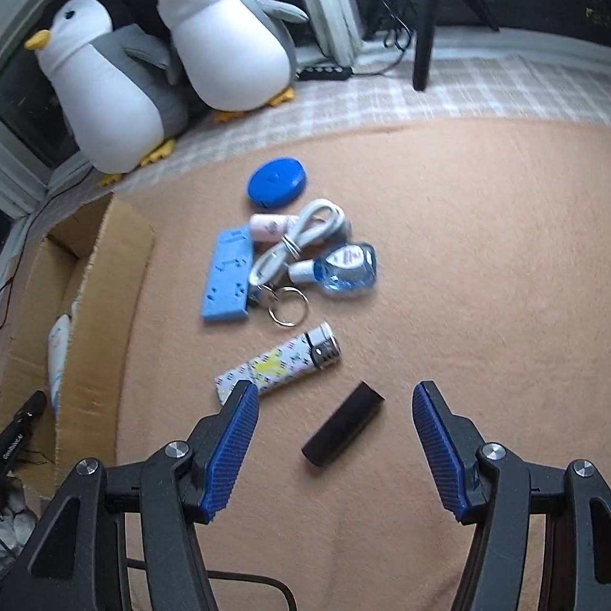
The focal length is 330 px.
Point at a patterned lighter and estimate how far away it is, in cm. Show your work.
Location: (313, 349)
Opposite edges: (268, 351), (284, 383)
Size in the image = sqrt((284 - 268)^2 + (383 - 351)^2) = 36 px
Real size: about 2.2 cm
Distance from the camera = focal length * real size / size in the image = 330 * 2.2 / 36 = 20.2 cm
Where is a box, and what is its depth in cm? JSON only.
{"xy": [92, 259], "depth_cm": 19.2}
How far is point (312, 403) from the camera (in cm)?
18.3
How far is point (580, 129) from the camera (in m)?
0.211
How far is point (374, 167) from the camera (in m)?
0.241
